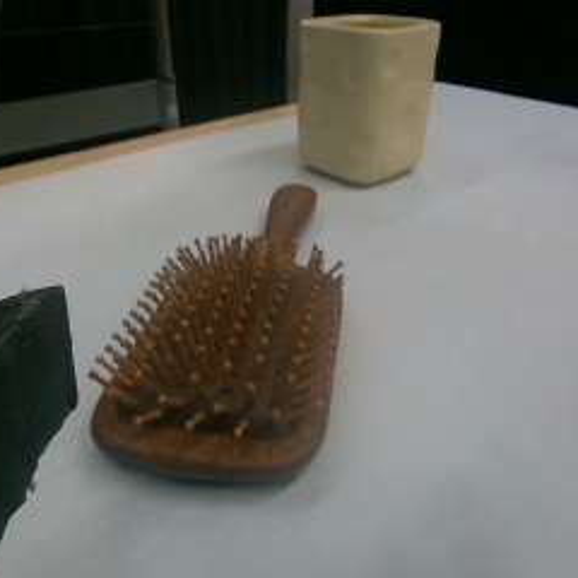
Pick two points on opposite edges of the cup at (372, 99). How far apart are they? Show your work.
Actual size: about 9.8 cm
Opposite edges: (299, 97), (429, 101)
Size in the image = sqrt((429 - 299)^2 + (101 - 97)^2) = 130 px
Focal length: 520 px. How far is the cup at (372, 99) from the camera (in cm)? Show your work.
Distance from the camera = focal length * actual size / size in the image = 520 * 9.8 / 130 = 39.2 cm
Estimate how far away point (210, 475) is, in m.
0.166
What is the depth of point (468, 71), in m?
0.872
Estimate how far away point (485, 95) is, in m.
0.655
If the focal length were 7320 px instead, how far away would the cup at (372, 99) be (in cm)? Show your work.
Distance from the camera = focal length * actual size / size in the image = 7320 * 9.8 / 130 = 551.8 cm
